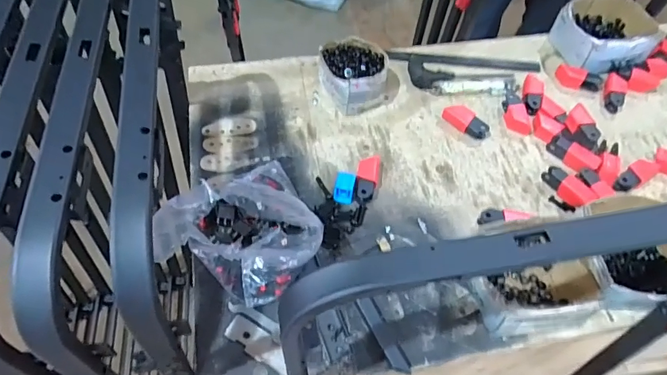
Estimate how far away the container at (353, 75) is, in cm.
83.6
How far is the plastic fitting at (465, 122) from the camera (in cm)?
82.1
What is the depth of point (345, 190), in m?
0.720
